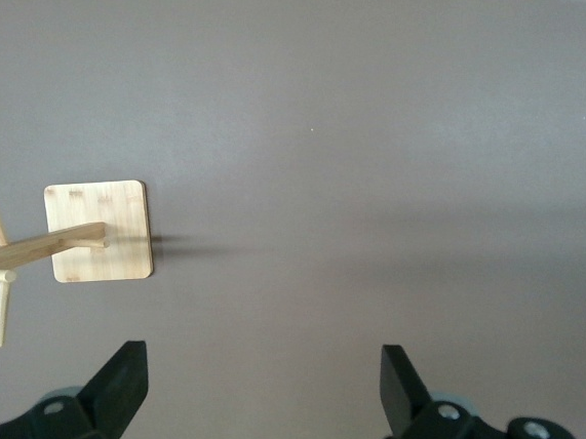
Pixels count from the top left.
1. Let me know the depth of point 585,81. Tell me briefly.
Roughly 24.7 inches.
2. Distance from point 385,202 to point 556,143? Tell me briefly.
That's roughly 11.5 inches.
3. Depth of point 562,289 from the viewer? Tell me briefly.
That's 26.2 inches.
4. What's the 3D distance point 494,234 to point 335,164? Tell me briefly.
About 11.3 inches.
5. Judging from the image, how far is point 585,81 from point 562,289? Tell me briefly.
roughly 13.3 inches
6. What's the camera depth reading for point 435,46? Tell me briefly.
I'd say 24.4 inches.
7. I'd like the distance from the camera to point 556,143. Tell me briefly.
Around 25.1 inches.
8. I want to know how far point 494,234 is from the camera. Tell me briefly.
It's roughly 25.7 inches from the lens.
